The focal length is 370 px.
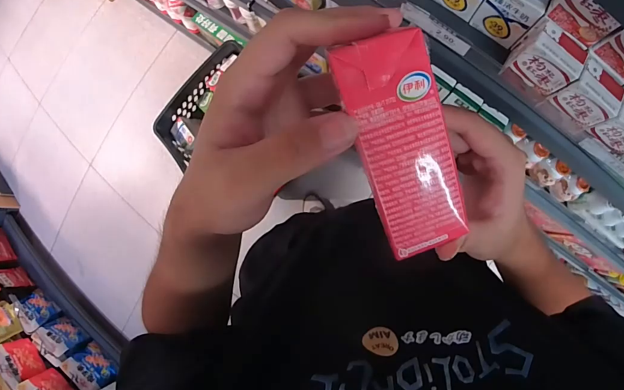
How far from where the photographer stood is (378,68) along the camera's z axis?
0.140m

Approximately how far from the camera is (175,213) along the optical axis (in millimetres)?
211

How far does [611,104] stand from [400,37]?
0.335 metres

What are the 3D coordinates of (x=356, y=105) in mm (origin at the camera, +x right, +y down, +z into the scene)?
(18, -37, 147)

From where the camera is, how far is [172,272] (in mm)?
258

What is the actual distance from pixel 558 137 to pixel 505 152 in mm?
312

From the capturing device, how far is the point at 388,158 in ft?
0.507

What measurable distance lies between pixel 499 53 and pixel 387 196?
1.215 ft

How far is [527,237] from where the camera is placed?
24.2cm

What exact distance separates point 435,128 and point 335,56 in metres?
0.052

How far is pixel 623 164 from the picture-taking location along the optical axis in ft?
1.151

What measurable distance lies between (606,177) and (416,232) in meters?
0.449

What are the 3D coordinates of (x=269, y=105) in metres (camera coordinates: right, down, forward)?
(-0.022, -0.044, 0.178)

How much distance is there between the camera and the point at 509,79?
39.8 centimetres

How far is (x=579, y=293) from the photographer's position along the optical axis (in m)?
0.304

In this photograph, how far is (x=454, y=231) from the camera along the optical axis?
0.173 m

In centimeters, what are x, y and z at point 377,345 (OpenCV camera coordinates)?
(4.2, 10.6, 24.0)
